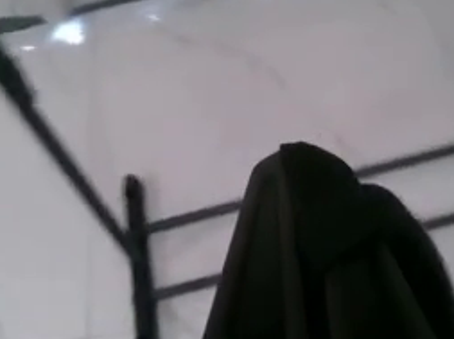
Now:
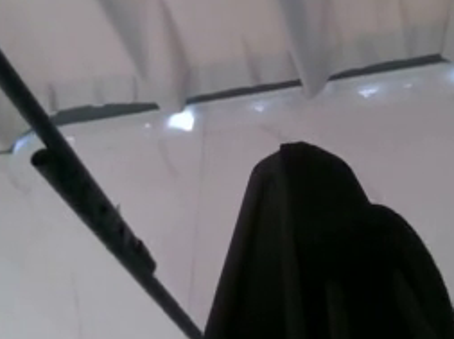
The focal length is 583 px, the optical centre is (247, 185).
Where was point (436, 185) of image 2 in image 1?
[340, 62]
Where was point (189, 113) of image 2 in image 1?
[76, 25]
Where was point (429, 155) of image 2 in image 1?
[330, 36]
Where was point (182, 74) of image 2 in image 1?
out of view
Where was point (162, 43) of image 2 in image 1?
out of view
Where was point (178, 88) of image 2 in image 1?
out of view
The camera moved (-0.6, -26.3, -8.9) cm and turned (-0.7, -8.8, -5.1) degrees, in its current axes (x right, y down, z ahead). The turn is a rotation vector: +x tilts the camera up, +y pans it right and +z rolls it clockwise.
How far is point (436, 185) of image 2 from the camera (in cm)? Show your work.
Same point in image 1: (340, 62)
Lens distortion: small
Corrected for the turn = (340, 62) rotated by (0.7, 8.8, 5.1) degrees = (447, 63)
Parallax in y = 63 - 185 = -122 px
Pixels from centre = 63 - 185 = -122 px
Depth = (focal length × move down - pixels from centre × move ahead) / parallax = (583 × (-26.3) - (-122) × (-8.9)) / (-122) = (-15332.9 - 1085.8) / (-122) = -16418.7 / (-122) = 134.6 cm
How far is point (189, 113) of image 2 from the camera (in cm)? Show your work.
Same point in image 1: (76, 25)
Lens distortion: small
Corrected for the turn = (76, 25) rotated by (0.7, 8.8, 5.1) degrees = (184, 12)
Parallax in y = 12 - 113 = -101 px
Pixels from centre = 12 - 185 = -173 px
Depth = (focal length × move down - pixels from centre × move ahead) / parallax = (583 × (-26.3) - (-173) × (-8.9)) / (-101) = (-15332.9 - 1539.7) / (-101) = -16872.6 / (-101) = 167.1 cm
